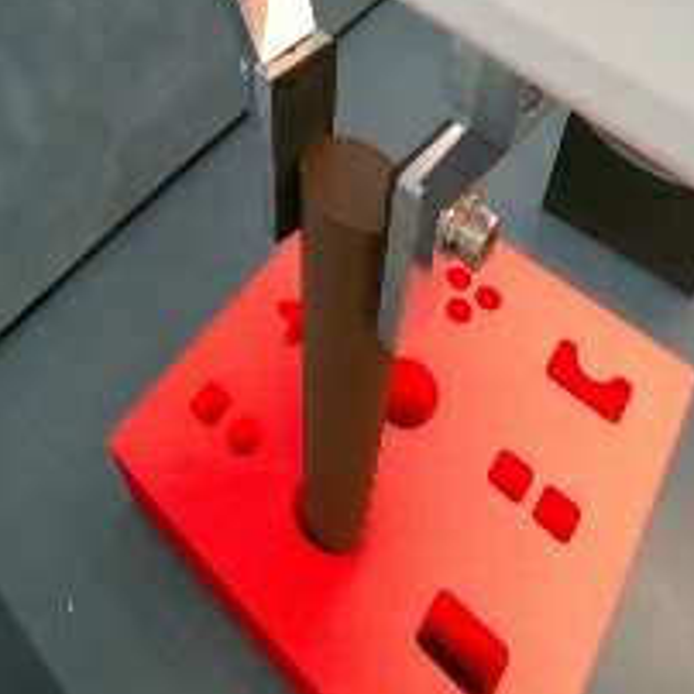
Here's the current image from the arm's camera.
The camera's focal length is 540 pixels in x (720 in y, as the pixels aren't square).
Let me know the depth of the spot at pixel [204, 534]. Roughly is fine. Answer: around 25 cm
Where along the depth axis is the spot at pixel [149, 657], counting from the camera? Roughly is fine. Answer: around 27 cm
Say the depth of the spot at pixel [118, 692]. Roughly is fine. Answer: around 26 cm
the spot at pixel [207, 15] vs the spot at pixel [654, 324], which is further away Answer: the spot at pixel [207, 15]
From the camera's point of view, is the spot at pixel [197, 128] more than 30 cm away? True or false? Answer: true
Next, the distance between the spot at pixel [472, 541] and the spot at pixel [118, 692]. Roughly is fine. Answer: around 19 cm
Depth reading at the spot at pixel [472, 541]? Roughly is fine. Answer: around 25 cm
